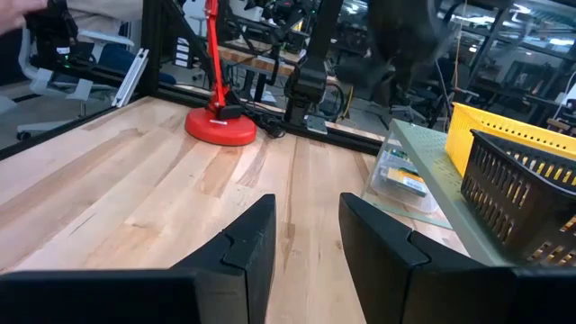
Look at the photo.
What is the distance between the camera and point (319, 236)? 39.8 centimeters.
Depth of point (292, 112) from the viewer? 70.4 centimeters.
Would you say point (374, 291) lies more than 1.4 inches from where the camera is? Yes.
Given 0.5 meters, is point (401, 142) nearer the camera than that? Yes.
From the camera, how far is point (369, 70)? 39.2 centimeters.
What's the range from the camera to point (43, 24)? 65.8 centimeters.
